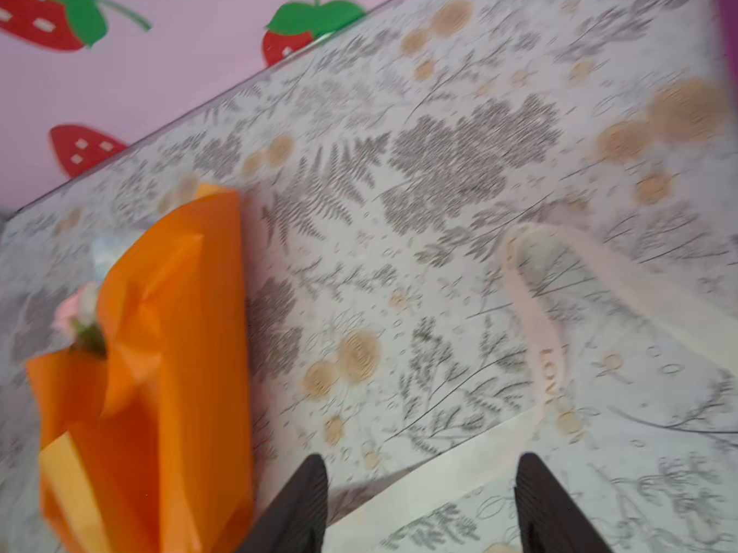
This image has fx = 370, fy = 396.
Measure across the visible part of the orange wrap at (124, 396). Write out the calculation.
True size ≈ 15.8 cm
Edge pixels: (37, 401), (248, 391)
Size in pixels = sqrt((248 - 37)^2 + (401 - 391)^2) = 211 px
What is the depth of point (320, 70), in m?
0.41
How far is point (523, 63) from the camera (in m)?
0.30
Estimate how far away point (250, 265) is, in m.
0.37
